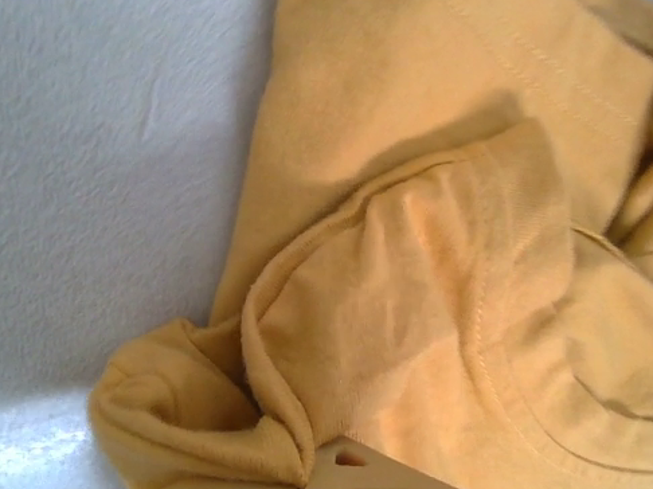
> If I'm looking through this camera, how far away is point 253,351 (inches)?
About 3.6 inches.
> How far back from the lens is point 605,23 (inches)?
About 6.1 inches.
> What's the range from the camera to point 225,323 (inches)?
About 4.0 inches.
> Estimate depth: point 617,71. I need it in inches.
About 6.1 inches.
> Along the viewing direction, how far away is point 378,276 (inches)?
About 4.0 inches.
